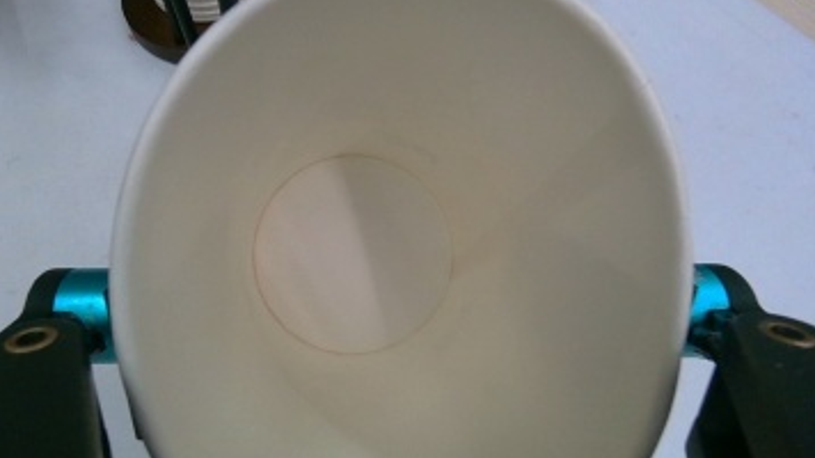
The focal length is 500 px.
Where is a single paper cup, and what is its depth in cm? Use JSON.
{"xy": [399, 262], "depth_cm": 11.4}
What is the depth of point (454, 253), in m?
0.11
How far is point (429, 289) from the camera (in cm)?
11.4
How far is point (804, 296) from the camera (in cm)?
22.3
